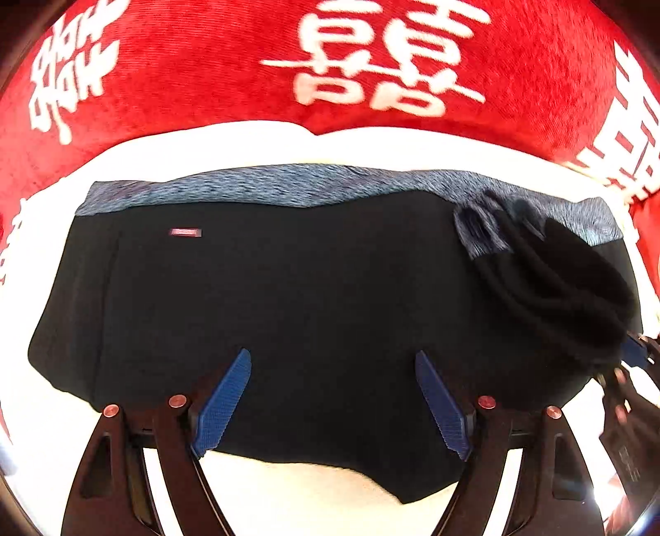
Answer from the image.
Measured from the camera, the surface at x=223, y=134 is 8.1 in away.
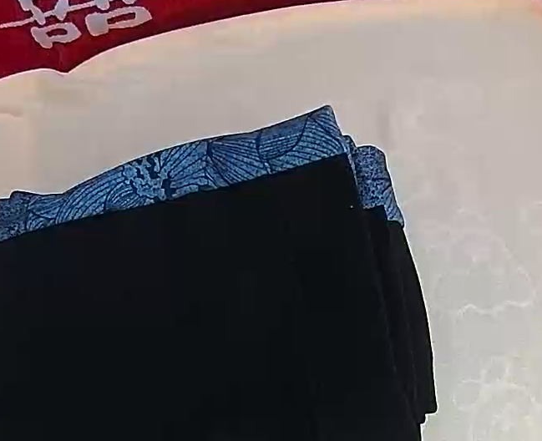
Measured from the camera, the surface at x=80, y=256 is 11.9 in away.
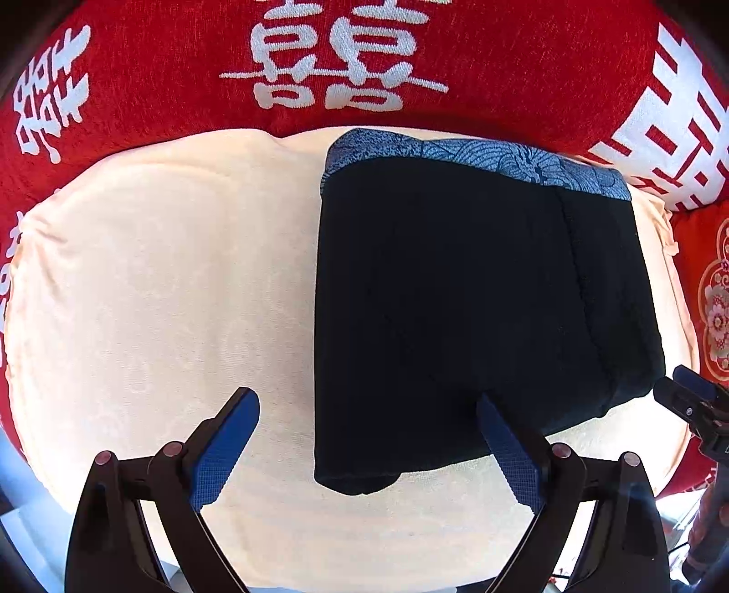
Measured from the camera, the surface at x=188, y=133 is 8.1 in away.
